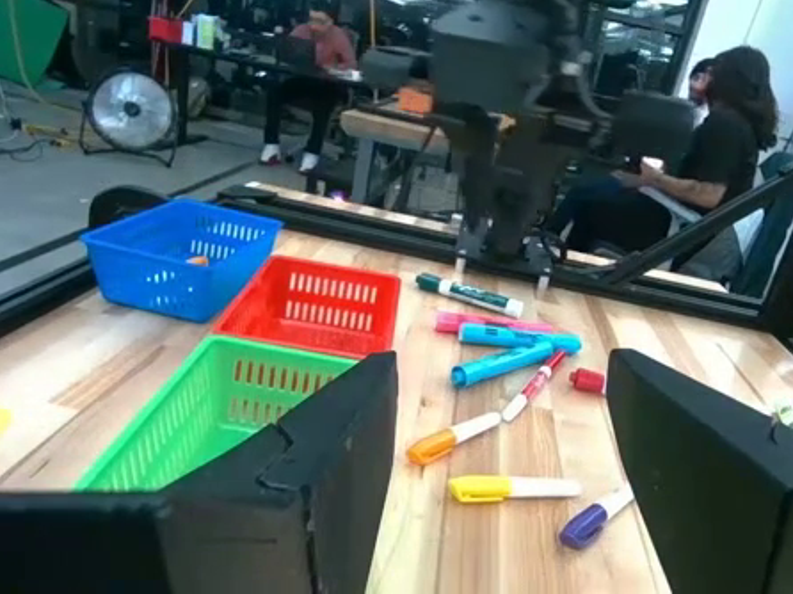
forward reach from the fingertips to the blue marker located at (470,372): 0.316 meters.
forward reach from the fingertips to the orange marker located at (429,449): 0.218 meters.
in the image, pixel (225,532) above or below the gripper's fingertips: Below.
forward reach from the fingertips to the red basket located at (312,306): 0.373 meters.
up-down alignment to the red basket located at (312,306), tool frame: Down 0.141 meters.
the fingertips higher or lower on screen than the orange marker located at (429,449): Higher.
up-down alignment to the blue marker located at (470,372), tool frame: Down 0.174 meters.
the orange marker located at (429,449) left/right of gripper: Left.
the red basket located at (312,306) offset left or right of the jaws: Left 0.138 meters.
